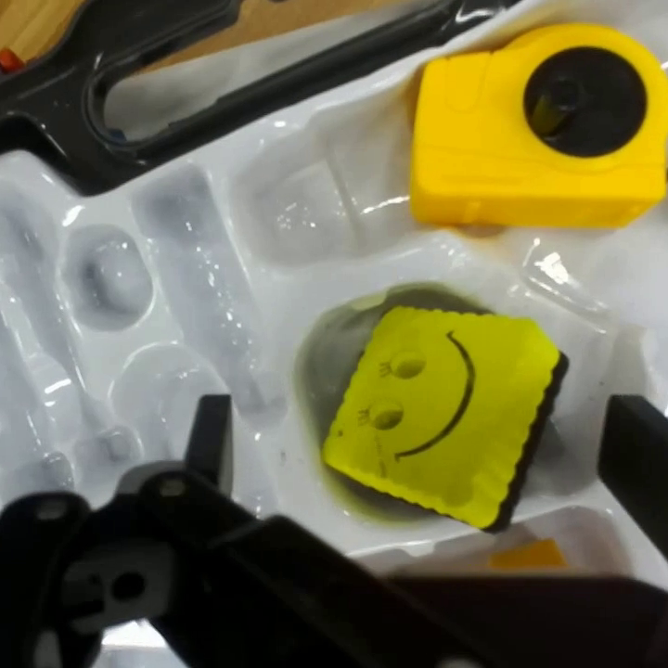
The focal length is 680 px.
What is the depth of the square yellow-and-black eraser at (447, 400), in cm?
17.4
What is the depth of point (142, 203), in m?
0.183
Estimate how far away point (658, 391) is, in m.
0.169
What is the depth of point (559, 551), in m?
0.180
